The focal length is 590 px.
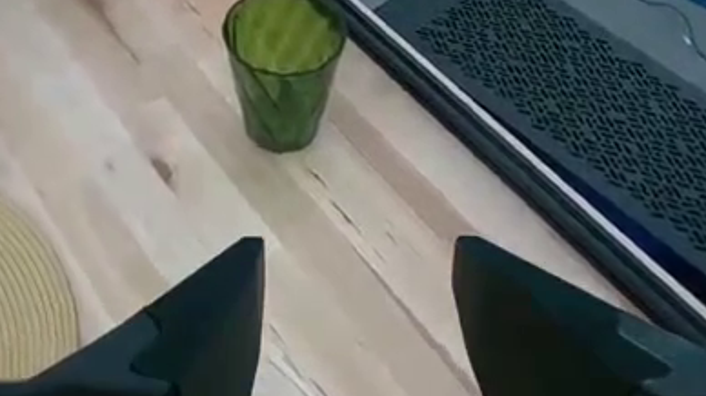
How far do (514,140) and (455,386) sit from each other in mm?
217

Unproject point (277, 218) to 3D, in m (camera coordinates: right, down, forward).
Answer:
(-0.060, 0.016, 0.465)

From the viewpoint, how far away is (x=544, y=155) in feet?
2.324

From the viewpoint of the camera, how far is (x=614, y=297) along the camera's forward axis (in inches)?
18.27

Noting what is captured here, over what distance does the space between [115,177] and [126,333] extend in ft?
1.421

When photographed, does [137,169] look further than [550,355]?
Yes

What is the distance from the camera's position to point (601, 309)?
0.080 meters

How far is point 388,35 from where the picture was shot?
0.552 metres

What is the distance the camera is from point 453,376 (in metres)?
0.422

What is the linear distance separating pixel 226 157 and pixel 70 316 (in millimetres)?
171

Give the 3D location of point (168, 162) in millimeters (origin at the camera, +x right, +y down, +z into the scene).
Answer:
(-153, -29, 478)

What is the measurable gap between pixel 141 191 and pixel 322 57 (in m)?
0.179

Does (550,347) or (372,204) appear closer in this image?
(550,347)

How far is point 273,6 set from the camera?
43.6 centimetres

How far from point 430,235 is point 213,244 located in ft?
0.551

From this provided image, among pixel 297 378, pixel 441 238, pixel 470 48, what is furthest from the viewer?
pixel 470 48

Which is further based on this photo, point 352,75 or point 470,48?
point 470,48

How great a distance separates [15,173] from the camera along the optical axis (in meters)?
0.456

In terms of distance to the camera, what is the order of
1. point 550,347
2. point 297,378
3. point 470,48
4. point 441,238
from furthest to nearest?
point 470,48
point 441,238
point 297,378
point 550,347

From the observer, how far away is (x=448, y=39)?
2.582 feet

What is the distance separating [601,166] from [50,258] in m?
0.590

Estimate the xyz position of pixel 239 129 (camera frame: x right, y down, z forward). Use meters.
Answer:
(-0.098, -0.059, 0.502)

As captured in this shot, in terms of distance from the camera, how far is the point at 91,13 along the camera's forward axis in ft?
1.804
